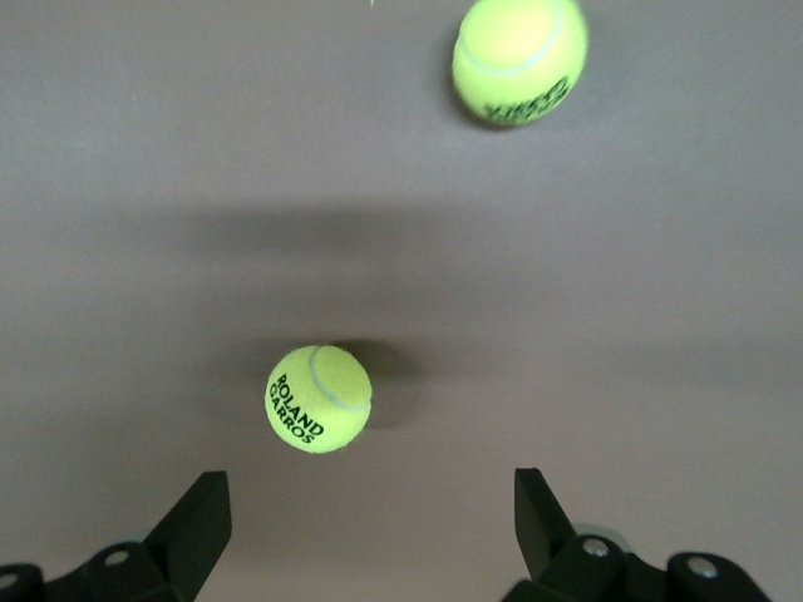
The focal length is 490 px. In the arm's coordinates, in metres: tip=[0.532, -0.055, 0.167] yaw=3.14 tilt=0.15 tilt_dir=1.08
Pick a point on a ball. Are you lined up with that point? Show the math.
Ball: at (520, 49)
Spot straight below the gripper: (403, 328)
Offset right in the image ≈ 0.061 m
Offset up in the image ≈ 0.158 m
Image right, in the arm's axes = (cos(yaw), sin(yaw)) = (cos(3.14), sin(3.14)) = (-1.000, 0.002)
Image up, in the arm's axes = (-sin(yaw), cos(yaw)) = (-0.002, -1.000)
Move = offset right × image right + offset up × image up = 0.061 × (-1.000, 0.002) + 0.158 × (-0.002, -1.000) = (-0.061, -0.158) m
Target = tip + move = (0.532, -0.055) + (-0.061, -0.158) = (0.471, -0.213) m
Length of the move = √((-0.061)² + (-0.158)²) = 0.169 m
Lined up (within 0.02 m)? 0.169 ≥ 0.02, so no
